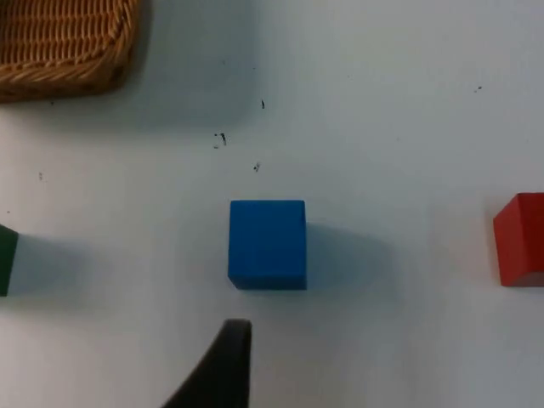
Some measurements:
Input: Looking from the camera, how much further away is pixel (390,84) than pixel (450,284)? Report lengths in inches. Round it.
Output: 2 inches
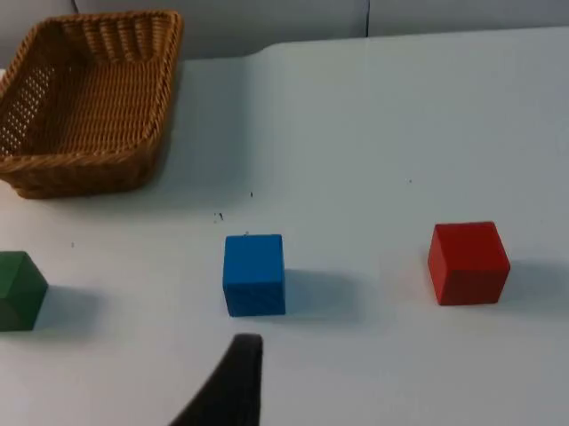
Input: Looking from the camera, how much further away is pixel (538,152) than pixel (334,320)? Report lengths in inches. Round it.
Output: 5 inches
